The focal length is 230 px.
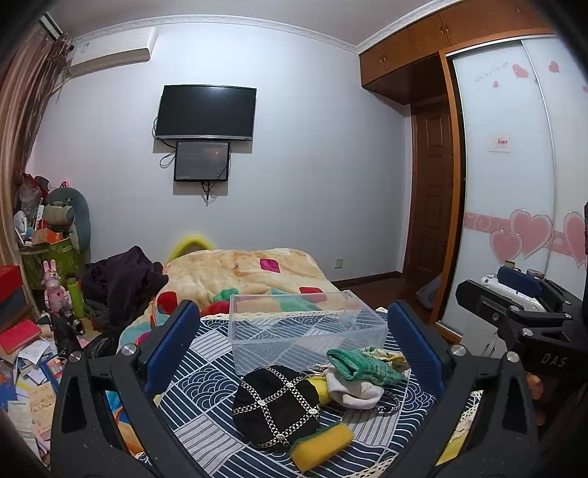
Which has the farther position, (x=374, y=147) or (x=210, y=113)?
(x=374, y=147)

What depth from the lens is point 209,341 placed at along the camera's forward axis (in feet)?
1.187

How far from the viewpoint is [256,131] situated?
61.76 inches

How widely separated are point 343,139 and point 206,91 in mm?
1220

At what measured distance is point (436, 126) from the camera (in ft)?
5.730

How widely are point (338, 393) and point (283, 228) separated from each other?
162.1cm

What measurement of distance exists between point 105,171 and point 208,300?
1.383 meters

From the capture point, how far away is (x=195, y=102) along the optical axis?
1.283 m

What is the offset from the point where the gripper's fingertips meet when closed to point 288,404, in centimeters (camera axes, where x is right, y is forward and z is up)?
(-0.7, 7.7, -15.5)

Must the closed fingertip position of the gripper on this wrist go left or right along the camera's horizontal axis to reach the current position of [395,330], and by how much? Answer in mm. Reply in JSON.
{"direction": "right", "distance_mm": 54}

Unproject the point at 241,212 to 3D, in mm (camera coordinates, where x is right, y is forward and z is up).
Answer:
(-398, 1660, 189)

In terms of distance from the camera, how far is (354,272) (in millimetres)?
2203

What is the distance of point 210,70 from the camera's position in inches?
51.71

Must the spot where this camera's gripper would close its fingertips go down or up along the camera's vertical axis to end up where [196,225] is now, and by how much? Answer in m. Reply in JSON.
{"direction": "up", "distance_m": 0.125}

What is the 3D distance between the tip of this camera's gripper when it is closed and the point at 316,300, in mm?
361

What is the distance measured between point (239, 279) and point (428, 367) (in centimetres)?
79.0

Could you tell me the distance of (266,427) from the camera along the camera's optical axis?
0.584 feet

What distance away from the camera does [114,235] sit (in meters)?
1.294

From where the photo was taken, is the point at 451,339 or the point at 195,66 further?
the point at 195,66

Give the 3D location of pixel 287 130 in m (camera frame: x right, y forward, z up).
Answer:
(-0.056, 1.658, 0.856)

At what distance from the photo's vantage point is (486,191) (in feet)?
3.085

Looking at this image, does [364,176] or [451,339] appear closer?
[451,339]

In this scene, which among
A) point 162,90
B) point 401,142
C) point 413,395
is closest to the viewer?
point 413,395

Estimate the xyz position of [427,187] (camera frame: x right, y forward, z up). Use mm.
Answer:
(1352, 1968, 513)

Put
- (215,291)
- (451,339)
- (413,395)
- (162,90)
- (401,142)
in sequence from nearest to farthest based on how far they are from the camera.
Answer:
(413,395) < (215,291) < (451,339) < (162,90) < (401,142)

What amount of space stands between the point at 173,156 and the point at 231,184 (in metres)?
0.493

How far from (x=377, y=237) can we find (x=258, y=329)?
80.25 inches
